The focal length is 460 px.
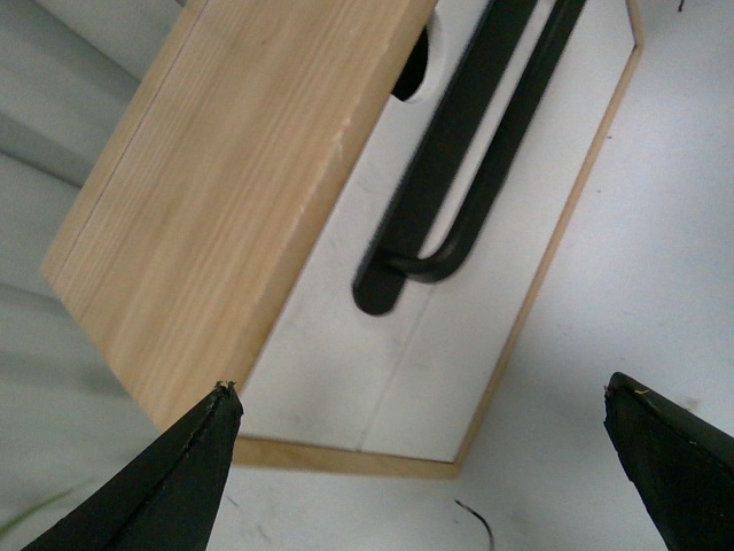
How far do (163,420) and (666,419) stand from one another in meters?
0.149

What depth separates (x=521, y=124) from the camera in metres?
0.188

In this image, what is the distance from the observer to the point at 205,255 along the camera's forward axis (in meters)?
0.180

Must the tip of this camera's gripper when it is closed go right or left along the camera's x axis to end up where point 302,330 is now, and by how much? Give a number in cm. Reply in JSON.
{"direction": "left", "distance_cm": 3.4}

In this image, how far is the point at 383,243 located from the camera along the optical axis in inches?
7.12

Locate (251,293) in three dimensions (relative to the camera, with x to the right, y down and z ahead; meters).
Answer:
(-0.039, 0.004, 0.155)

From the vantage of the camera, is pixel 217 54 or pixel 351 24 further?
pixel 217 54

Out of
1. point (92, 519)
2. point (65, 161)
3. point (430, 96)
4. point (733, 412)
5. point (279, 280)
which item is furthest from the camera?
point (65, 161)

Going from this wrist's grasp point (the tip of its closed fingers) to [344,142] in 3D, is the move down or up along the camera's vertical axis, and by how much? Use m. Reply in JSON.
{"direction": "up", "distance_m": 0.069}

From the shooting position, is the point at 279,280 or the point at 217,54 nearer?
the point at 279,280

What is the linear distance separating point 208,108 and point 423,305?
15.0 cm

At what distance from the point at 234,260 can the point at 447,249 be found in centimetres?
8.0

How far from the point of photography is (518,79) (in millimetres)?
201

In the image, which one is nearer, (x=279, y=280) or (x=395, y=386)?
(x=279, y=280)

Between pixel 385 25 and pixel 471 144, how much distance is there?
59 mm

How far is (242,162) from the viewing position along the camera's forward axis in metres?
0.189

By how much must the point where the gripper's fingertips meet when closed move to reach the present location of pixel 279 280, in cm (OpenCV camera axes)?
(-3.8, -2.2, 5.4)

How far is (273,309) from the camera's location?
156 mm

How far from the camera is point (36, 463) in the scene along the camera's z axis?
1.383 feet

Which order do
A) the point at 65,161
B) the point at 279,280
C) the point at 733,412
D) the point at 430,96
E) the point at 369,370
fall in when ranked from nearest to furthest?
the point at 279,280, the point at 430,96, the point at 369,370, the point at 733,412, the point at 65,161

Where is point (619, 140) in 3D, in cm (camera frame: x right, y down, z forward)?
(17.9, -10.0, 32.0)

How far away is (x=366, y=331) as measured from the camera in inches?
7.87

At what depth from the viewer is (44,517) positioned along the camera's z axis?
43.8cm

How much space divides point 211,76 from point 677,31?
32.3 cm

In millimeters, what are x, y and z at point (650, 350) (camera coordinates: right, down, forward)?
(166, 40, 266)

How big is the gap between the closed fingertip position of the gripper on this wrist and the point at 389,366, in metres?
0.121

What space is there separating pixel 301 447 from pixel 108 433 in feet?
1.218
